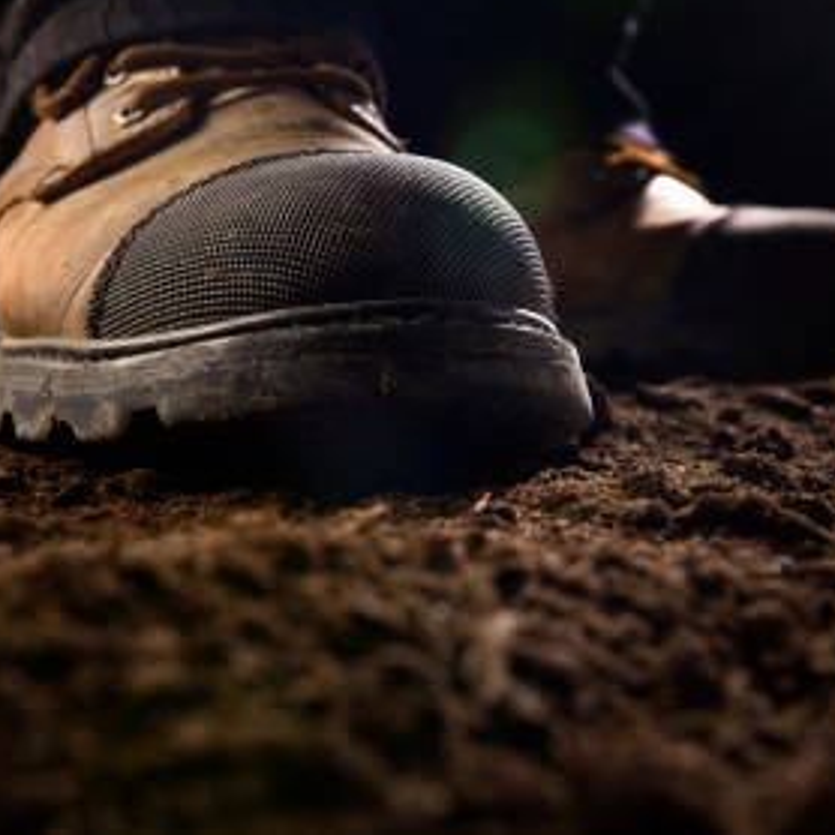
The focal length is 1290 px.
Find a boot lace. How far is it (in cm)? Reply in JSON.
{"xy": [220, 76], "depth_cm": 37.8}
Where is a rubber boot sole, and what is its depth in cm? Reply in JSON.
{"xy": [307, 385], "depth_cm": 28.3}
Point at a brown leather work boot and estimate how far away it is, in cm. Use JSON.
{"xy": [259, 268], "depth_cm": 29.7}
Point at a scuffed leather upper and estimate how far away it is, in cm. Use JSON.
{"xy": [121, 196], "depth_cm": 34.8}
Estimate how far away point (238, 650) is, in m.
0.192
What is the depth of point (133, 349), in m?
0.305
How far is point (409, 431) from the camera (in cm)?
28.7
